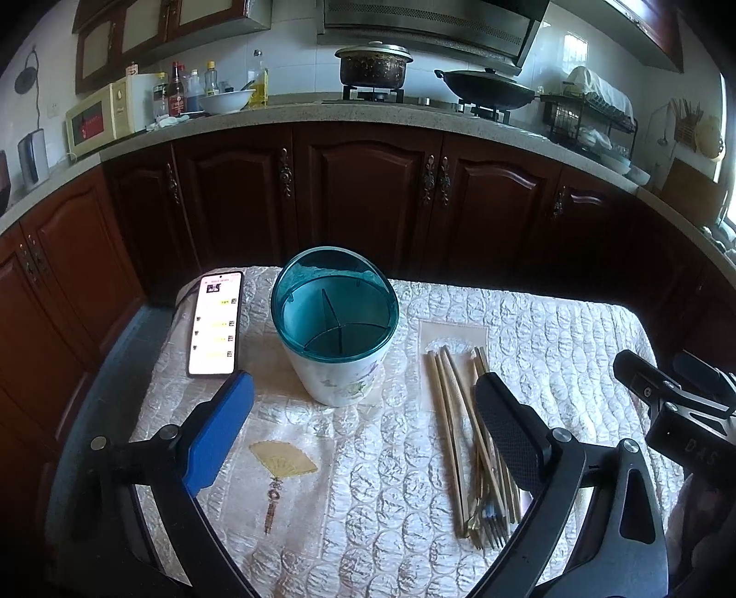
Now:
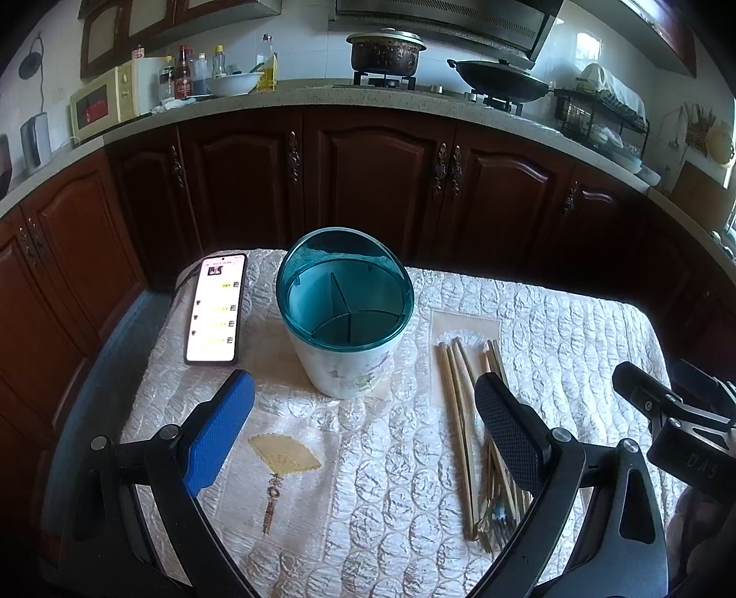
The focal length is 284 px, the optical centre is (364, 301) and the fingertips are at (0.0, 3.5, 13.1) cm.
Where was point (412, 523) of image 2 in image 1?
[405, 521]
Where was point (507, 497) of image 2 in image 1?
[496, 496]
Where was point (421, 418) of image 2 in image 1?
[411, 423]
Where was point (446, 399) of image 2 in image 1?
[435, 405]
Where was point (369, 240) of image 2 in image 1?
[355, 257]
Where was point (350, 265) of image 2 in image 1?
[340, 281]
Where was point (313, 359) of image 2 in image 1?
[307, 370]
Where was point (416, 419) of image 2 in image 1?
[406, 424]
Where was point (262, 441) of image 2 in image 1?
[263, 447]
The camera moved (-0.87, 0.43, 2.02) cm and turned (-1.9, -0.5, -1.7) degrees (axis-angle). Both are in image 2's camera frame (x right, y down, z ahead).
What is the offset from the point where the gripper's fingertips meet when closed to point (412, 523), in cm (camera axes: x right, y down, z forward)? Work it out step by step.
In image 1: (405, 521)
Lens distortion: large, but it mostly cancels out here
Without the rotation = (405, 521) rotated by (1.9, 0.5, 1.7) degrees = (400, 508)
Shift in y = 508 - 523 = -15 px
Pixels from centre = 508 - 301 = 207 px
Depth = (focal length · move down - pixels from centre · move ahead) / shift = (284 · 0.43 - 207 · 2.02) / (-15) = (122.12 - 418.14) / (-15) = -296.02 / (-15) = 19.7 cm
Right of the camera ≈ 4.4 cm
Down from the camera ≈ 20.3 cm
Offset = (right, down, depth) - fingertips = (4.4, 20.3, 19.7) - (0.0, 3.5, 13.1) = (4.4, 16.8, 6.6) cm
Between the fingers? no
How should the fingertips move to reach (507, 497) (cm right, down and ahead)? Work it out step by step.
In image 1: (496, 496)
Lens distortion: too large to triangulate
Depth ≈ 20.3 cm
Right of the camera ≈ 14.2 cm
Down from the camera ≈ 19.4 cm
Offset = (right, down, depth) - fingertips = (14.2, 19.4, 20.3) - (0.0, 3.5, 13.1) = (14.2, 15.9, 7.2) cm
Between the fingers? no
